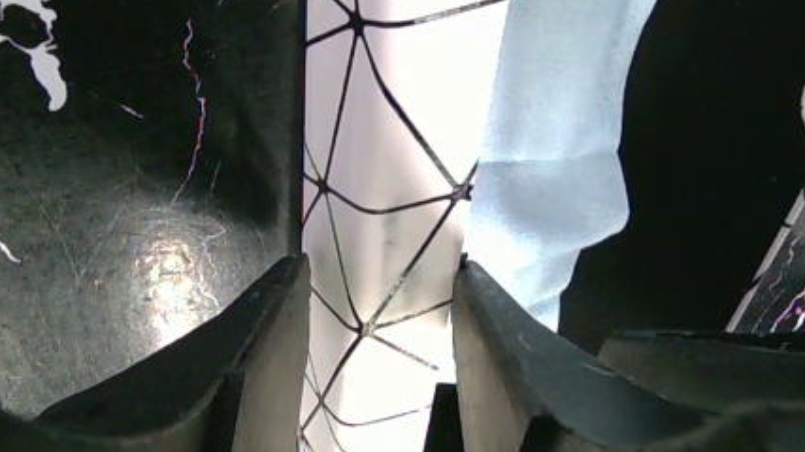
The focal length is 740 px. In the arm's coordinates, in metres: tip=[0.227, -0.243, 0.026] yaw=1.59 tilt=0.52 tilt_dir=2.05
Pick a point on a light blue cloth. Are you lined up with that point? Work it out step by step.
Light blue cloth: at (549, 194)
Going straight down, the gripper lands at: (377, 273)
Error right in the image ≈ 0.046 m
Error up in the image ≈ 0.001 m
Image right, in the arm's axes = (cos(yaw), sin(yaw)) = (cos(1.59), sin(1.59)) = (-0.019, 1.000)
Image up, in the arm's axes = (-sin(yaw), cos(yaw)) = (-1.000, -0.019)
Move = error right × image right + error up × image up = 0.046 × (-0.019, 1.000) + 0.001 × (-1.000, -0.019) = (-0.002, 0.046) m
Goal = tip + move = (0.227, -0.243) + (-0.002, 0.046) = (0.225, -0.197) m
Length of the move = √((-0.002)² + 0.046²) = 0.046 m
Lined up (within 0.02 m)? 0.046 ≥ 0.02, so no
